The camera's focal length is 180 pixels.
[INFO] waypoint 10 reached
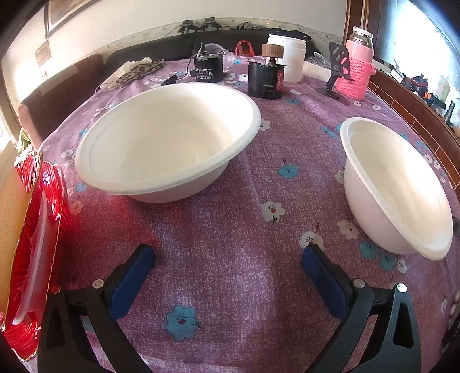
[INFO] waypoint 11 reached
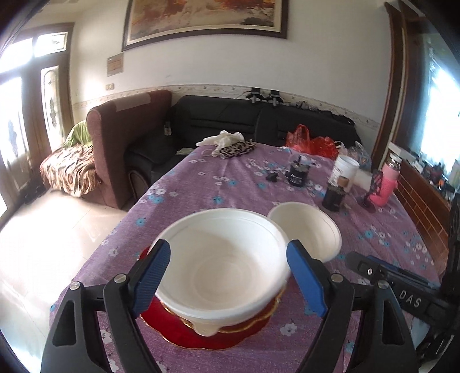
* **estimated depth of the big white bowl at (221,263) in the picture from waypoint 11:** 214 millimetres
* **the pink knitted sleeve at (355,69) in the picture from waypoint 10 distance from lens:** 233 millimetres
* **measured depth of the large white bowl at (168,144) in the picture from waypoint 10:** 173 millimetres
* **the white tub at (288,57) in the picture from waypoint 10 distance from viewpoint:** 265 millimetres
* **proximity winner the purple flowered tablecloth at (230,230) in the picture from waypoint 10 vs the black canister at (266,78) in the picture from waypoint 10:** the purple flowered tablecloth
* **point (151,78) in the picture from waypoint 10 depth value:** 355 millimetres
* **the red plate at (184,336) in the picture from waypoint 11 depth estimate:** 172 millimetres
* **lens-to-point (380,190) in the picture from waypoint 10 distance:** 138 millimetres
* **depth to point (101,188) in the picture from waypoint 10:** 77 millimetres
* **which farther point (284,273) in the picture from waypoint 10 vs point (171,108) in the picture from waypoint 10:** point (171,108) in the picture from waypoint 10
